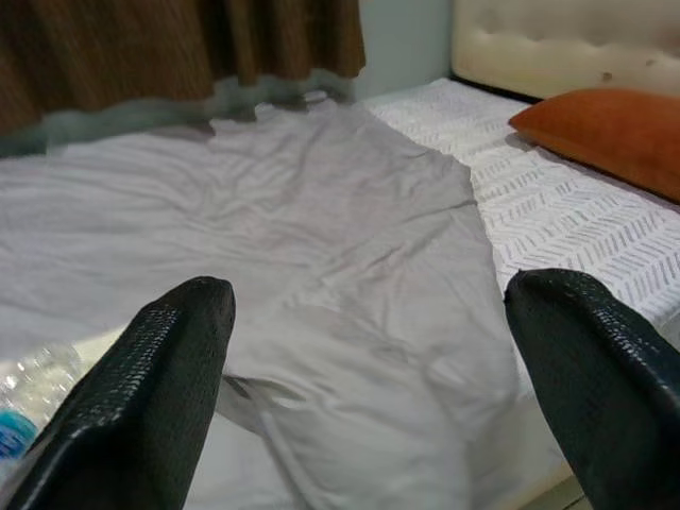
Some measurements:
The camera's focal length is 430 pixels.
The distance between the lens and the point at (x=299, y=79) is 108 centimetres.
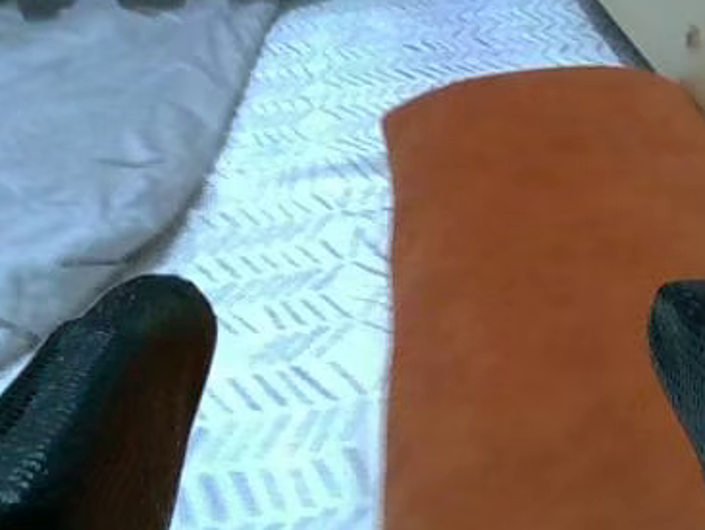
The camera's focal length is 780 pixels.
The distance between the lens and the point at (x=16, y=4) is 110 centimetres.
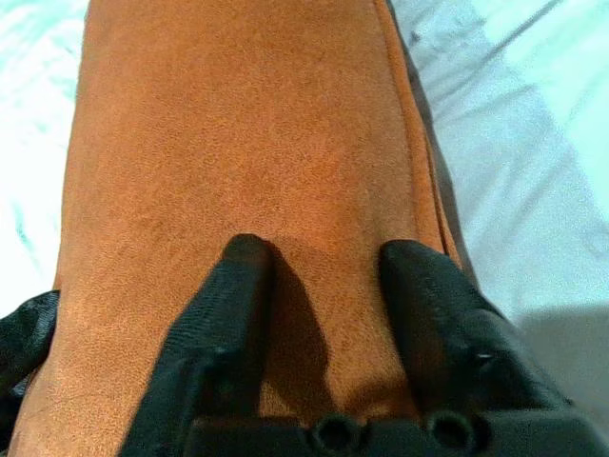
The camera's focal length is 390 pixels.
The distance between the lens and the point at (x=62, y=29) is 56 centimetres.
